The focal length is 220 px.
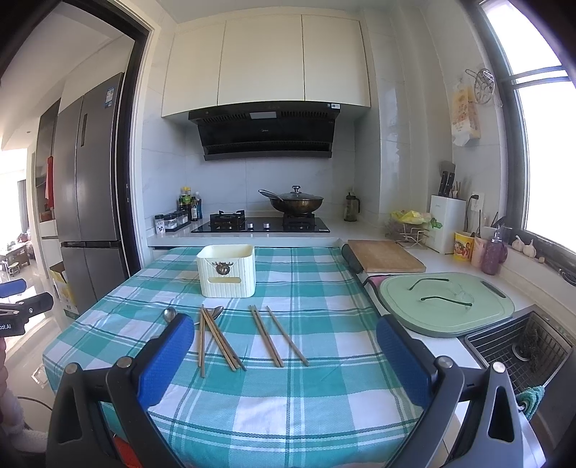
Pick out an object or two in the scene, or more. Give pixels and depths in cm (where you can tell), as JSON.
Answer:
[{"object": "green board", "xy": [446, 304], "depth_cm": 39.9}, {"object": "wooden cutting board", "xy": [385, 256], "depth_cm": 73.2}, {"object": "wok", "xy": [295, 205], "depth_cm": 119.6}, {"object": "sink", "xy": [522, 349]}]

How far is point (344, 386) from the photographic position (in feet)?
1.06

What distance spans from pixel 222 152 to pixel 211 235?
658 mm

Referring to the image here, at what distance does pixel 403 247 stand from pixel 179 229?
1235 mm

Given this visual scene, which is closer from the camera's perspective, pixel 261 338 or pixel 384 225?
pixel 261 338

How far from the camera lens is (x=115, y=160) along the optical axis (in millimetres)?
876

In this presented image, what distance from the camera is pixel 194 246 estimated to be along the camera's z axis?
1.08 m

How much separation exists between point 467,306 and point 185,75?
1723mm

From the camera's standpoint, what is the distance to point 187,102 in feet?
3.37

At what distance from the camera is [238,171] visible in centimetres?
152.6

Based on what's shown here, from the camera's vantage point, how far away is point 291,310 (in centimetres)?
57.3

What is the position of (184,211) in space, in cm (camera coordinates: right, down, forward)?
(-66.6, -24.8, 135.4)

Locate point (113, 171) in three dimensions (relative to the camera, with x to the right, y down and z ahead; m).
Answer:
(-0.952, -0.432, 0.901)

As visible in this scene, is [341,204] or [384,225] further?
[341,204]

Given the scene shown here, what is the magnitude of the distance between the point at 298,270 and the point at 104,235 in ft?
3.86

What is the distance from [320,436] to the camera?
23.0 centimetres

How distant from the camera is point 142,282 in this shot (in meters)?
0.69

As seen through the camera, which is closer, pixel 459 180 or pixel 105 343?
pixel 105 343
